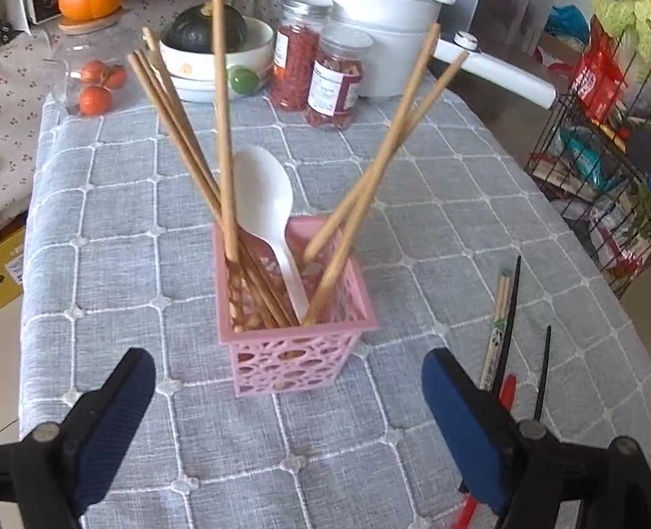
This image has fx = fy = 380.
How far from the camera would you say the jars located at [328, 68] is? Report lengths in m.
The depth is 0.374 meters.
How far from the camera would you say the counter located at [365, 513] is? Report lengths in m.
The depth is 0.211 meters.
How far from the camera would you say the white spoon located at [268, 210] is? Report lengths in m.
The depth is 0.205 meters.
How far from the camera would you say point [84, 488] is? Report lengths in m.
The depth is 0.057 meters.
